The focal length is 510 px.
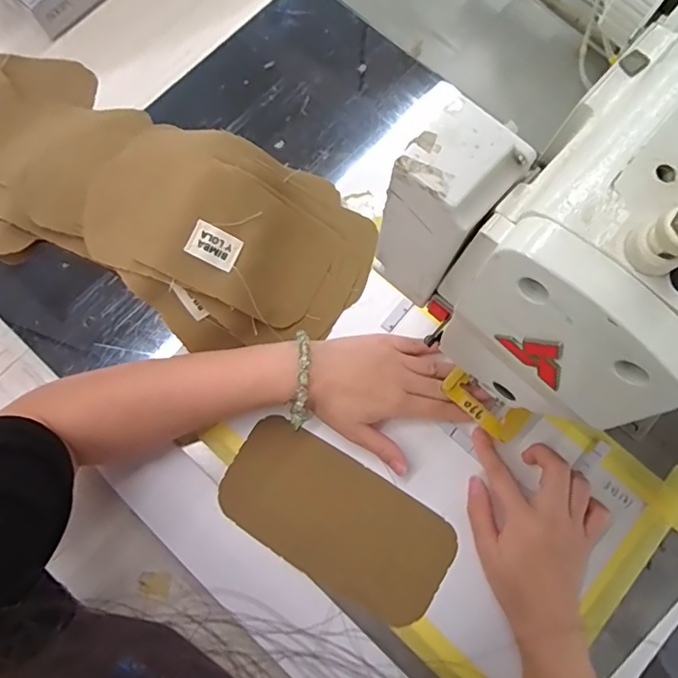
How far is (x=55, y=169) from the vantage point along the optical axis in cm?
44.6

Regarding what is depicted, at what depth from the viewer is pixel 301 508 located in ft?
1.359

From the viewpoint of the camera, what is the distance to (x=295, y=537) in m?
0.409

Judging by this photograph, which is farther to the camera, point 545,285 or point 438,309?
point 438,309

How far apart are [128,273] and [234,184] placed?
111mm

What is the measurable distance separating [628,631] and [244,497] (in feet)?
1.058

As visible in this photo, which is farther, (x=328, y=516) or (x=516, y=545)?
(x=328, y=516)

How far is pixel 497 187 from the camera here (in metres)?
0.216

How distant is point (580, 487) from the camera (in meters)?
0.380

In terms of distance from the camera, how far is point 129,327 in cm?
44.4

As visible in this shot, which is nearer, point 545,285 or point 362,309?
point 545,285

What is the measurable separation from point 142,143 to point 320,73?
0.189 metres

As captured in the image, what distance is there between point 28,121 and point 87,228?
0.482 ft

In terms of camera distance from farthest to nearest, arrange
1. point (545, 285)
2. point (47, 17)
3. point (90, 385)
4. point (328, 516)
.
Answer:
point (47, 17) > point (328, 516) > point (90, 385) > point (545, 285)

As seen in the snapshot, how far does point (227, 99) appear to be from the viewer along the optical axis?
496mm

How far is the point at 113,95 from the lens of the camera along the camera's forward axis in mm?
513

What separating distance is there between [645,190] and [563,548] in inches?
11.07

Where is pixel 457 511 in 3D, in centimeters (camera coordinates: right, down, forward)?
(9.8, 14.2, 41.8)

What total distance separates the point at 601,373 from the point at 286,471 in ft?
0.894

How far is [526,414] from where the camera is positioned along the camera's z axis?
1.324ft

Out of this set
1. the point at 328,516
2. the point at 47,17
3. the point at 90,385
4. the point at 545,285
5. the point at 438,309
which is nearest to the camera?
the point at 545,285

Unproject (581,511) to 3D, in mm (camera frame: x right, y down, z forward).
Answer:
(181, 129, 379)

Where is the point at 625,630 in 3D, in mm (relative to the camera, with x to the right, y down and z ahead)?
(226, 230, 400)
